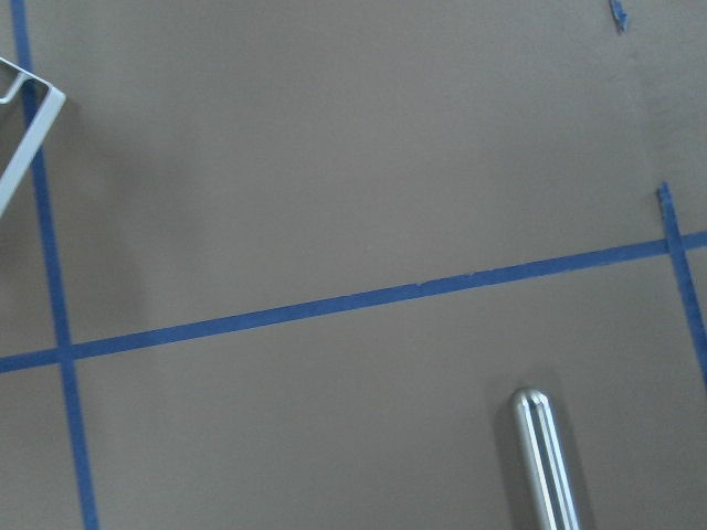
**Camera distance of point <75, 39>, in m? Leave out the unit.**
0.350

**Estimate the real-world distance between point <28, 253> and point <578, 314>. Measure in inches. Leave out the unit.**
14.1

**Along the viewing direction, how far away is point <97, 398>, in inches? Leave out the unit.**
12.9

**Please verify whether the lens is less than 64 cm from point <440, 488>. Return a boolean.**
True

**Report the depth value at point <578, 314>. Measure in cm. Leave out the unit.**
32.5

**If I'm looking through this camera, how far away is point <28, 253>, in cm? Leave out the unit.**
33.7

